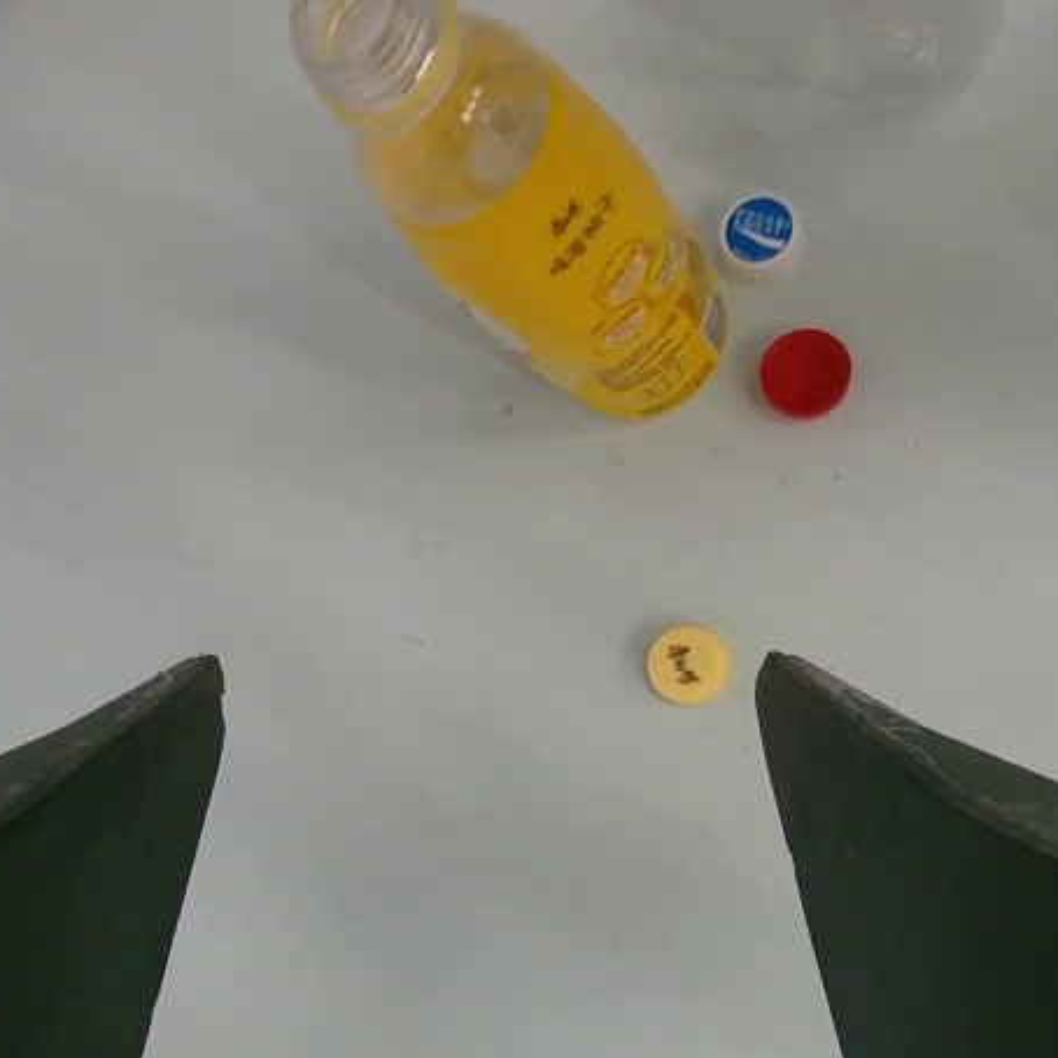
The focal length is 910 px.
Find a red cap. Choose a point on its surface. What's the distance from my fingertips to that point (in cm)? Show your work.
Where the fingertips would meet: pixel (490, 675), depth ≈ 14.9 cm
Red cap: pixel (807, 362), depth ≈ 33.4 cm
Ahead = object depth − fingertip depth = 33.4 − 14.9 = 18.5 cm
Right of the fingertips ≈ 11.4 cm
Down from the fingertips ≈ -9.3 cm
Distance = √(ahead² + right² + down²) = √(18.5² + 11.4² + (-9.3)²) = 23.6 cm
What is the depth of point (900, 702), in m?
0.32
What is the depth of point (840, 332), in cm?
33.8
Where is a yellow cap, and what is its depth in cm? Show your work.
Position in the image: (688, 653)
Edges: (649, 665), (728, 665)
Size in the image = 728 − 649 = 79 px
Real size ≈ 2.9 cm
Depth = focal length × real size ÷ size in the image = 910 × 2.9 ÷ 79 = 33.4 cm
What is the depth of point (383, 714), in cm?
39.2
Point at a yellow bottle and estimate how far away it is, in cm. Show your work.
Position in the image: (523, 196)
Edges: (423, 256), (600, 108)
Size in the image = √((600 − 423)² + (256 − 108)²) = 231 px
Real size ≈ 5.5 cm
Depth = focal length × real size ÷ size in the image = 910 × 5.5 ÷ 231 = 21.7 cm
